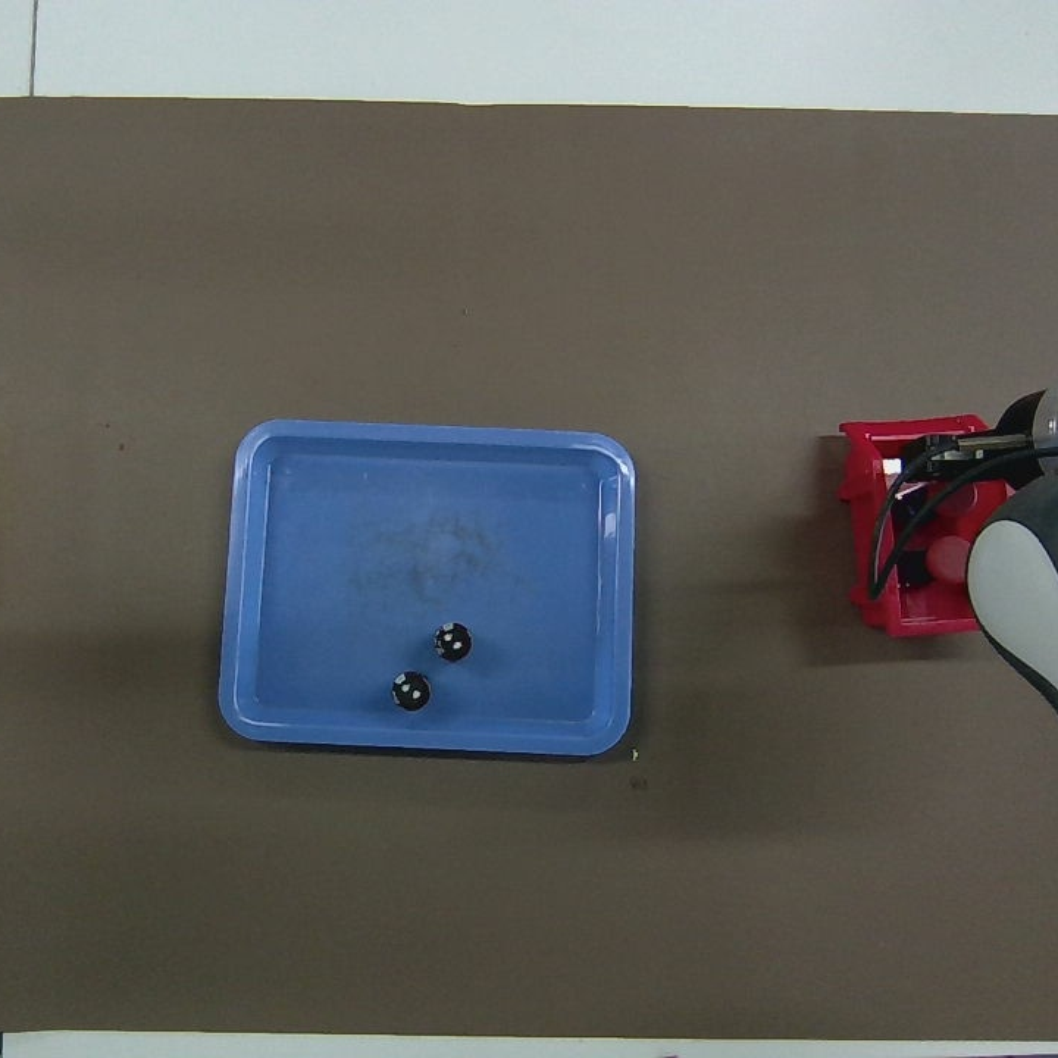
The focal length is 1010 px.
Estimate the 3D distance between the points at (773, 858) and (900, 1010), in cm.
15.2
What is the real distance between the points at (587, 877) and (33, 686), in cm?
48.6
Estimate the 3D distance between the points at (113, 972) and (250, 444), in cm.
44.3
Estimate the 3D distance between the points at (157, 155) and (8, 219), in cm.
14.3
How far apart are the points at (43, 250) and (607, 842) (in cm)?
70.2
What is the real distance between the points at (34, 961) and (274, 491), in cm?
42.6
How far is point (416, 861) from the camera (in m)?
0.827
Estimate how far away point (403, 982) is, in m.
0.815
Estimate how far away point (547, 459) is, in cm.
85.0
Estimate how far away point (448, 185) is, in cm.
89.5
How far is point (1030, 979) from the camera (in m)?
0.815
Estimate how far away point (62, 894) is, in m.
0.817
